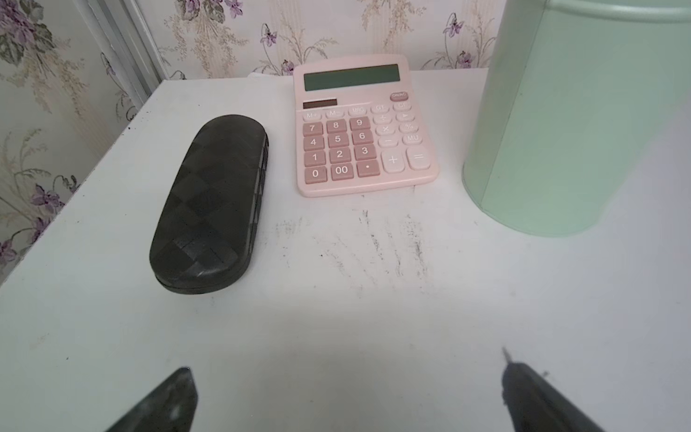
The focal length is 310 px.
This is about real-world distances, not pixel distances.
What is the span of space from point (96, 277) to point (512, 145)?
292 millimetres

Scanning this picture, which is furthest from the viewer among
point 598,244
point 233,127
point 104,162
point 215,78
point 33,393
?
point 215,78

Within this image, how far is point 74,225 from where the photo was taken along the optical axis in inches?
10.27

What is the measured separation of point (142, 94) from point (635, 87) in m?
0.498

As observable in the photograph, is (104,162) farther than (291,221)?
Yes

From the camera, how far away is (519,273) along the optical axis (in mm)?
204

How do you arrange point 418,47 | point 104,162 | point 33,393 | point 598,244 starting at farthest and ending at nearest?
point 418,47, point 104,162, point 598,244, point 33,393

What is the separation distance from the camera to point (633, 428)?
0.150 meters

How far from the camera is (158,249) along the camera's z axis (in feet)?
0.647

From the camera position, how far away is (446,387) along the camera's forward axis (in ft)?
0.552

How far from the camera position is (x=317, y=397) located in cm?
17.1

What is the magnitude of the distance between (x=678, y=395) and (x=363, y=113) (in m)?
0.264

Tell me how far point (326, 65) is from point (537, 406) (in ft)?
1.009

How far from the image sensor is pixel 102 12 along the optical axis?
13.86 inches

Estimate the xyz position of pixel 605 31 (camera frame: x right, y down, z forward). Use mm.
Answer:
(111, -74, 128)

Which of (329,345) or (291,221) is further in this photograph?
(291,221)

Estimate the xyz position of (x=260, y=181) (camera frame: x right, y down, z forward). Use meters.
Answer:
(-0.067, -0.026, 0.250)

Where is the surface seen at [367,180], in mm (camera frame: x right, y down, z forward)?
(18, -27, 251)

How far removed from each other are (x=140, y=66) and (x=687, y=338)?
56.1cm

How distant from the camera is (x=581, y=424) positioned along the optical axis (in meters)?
0.069

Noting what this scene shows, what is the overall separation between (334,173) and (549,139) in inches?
5.87

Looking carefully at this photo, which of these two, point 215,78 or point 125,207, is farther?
point 215,78

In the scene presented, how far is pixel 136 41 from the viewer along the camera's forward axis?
0.387 m
